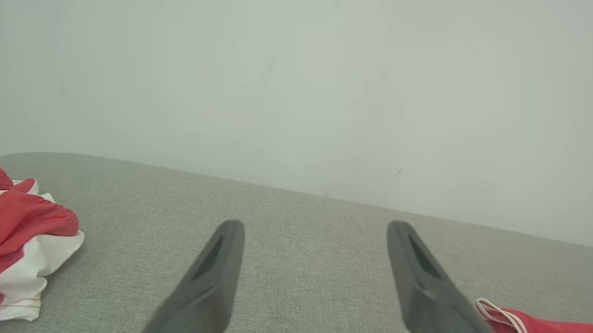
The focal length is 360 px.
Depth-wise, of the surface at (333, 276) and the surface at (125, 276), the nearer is the surface at (125, 276).
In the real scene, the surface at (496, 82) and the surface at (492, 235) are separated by 11.3 inches, point to point.
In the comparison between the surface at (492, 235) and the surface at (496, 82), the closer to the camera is the surface at (492, 235).
